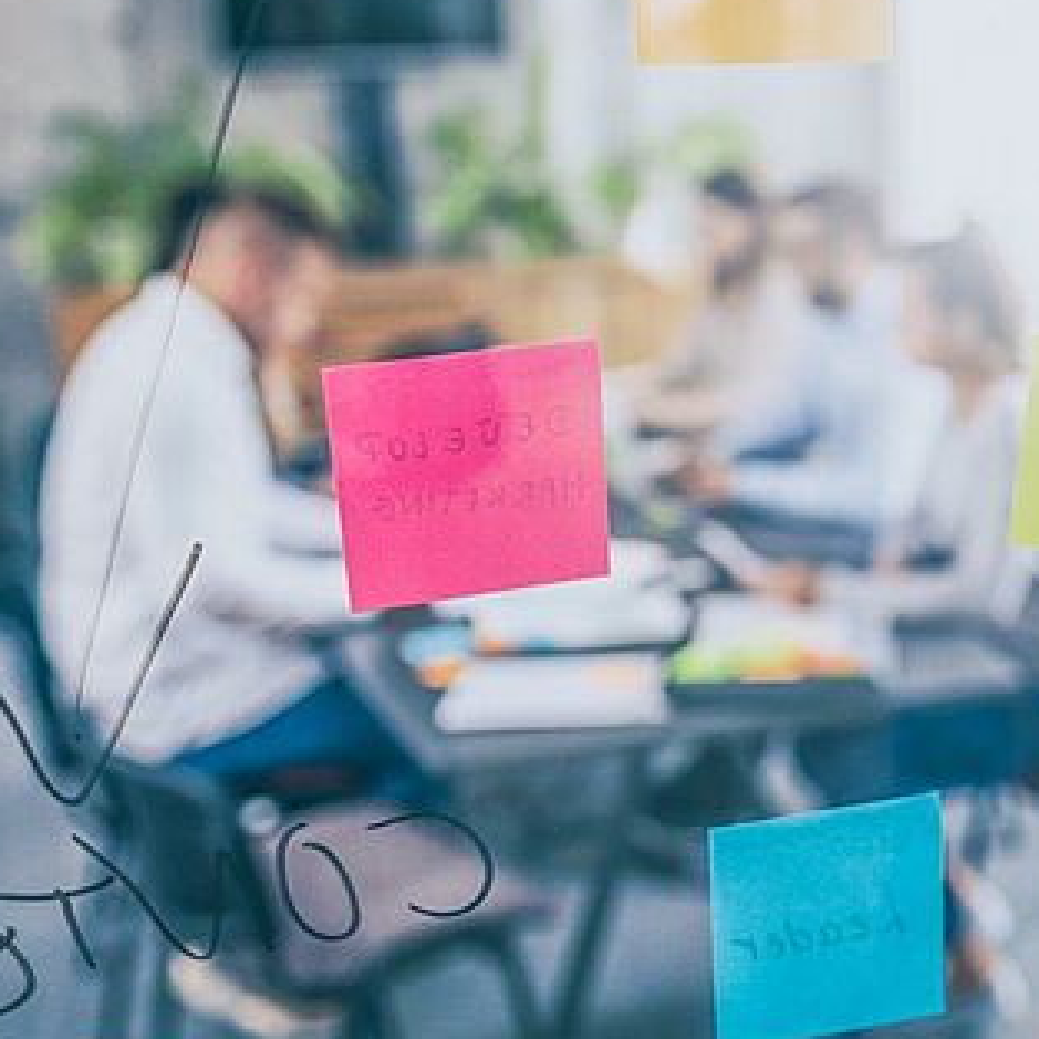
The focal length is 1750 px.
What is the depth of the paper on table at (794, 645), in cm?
195.6
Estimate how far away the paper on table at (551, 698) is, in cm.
181.9
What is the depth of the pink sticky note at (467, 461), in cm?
62.6
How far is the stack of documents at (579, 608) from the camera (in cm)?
201.8
